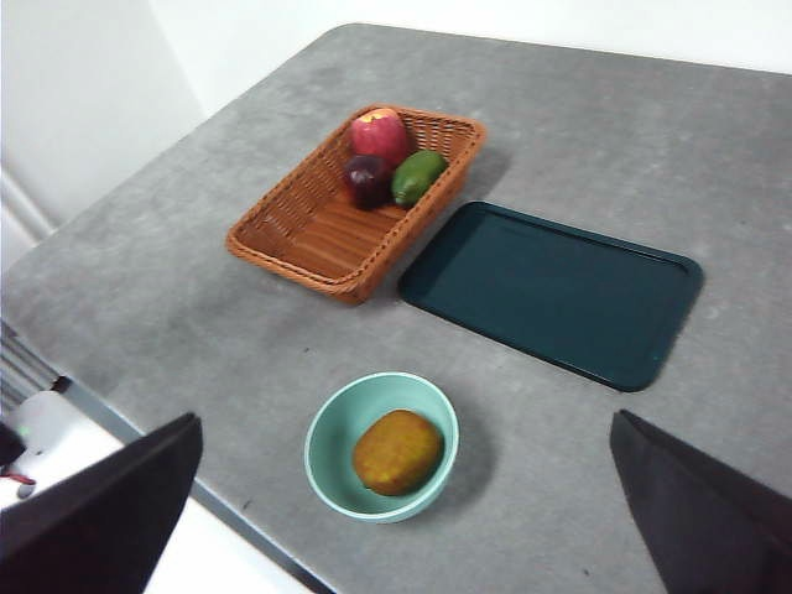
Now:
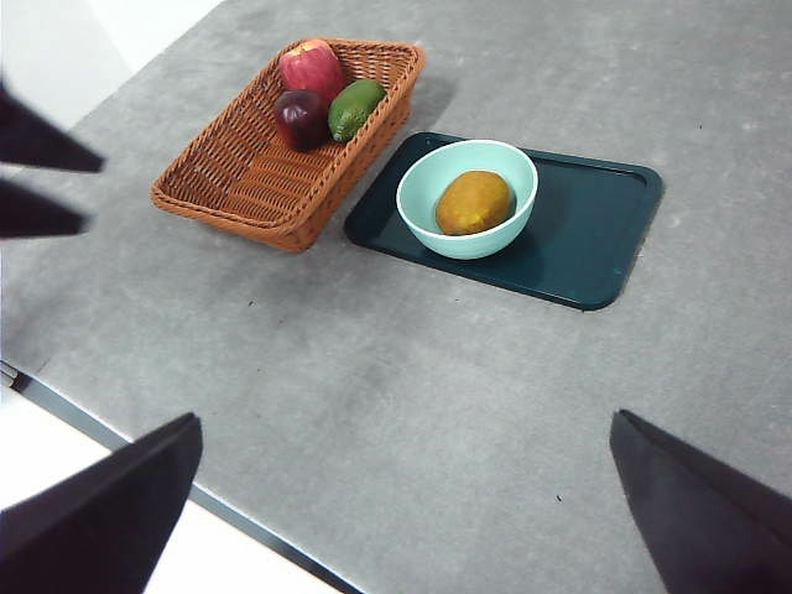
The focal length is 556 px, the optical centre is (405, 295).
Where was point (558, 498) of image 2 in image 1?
[586, 571]
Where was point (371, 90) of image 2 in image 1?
[434, 161]
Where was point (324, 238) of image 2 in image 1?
[378, 294]
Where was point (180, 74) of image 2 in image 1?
[253, 122]
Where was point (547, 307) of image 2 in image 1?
[586, 384]
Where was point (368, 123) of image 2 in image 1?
[429, 193]
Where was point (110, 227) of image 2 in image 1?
[181, 262]
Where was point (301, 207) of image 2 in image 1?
[363, 267]
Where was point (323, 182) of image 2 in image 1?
[385, 246]
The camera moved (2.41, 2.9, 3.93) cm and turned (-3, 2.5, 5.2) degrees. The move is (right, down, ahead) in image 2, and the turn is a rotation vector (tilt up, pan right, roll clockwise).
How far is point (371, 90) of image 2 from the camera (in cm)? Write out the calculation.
Match in image 1: (434, 161)
Lens distortion: small
With the camera's turn undone = (434, 161) rotated by (3, -2.5, -5.2) degrees = (396, 129)
Disparity in y = 129 − 90 = 39 px
Pixels from centre = 129 − 295 = -166 px
Depth = (focal length × move down − pixels from centre × move ahead) ÷ disparity = (556 × 2.9 − (-166) × 3.93) ÷ 39 = (1612.4 − (-652.38)) ÷ 39 = 2264.78 ÷ 39 = 58.1 cm
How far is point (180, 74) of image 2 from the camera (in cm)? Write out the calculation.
Match in image 1: (253, 122)
Lens distortion: small
With the camera's turn undone = (253, 122) rotated by (3, -2.5, -5.2) degrees = (207, 103)
Disparity in y = 103 − 74 = 29 px
Pixels from centre = 103 − 295 = -192 px
Depth = (focal length × move down − pixels from centre × move ahead) ÷ disparity = (556 × 2.9 − (-192) × 3.93) ÷ 29 = (1612.4 − (-754.56)) ÷ 29 = 2366.96 ÷ 29 = 81.6 cm
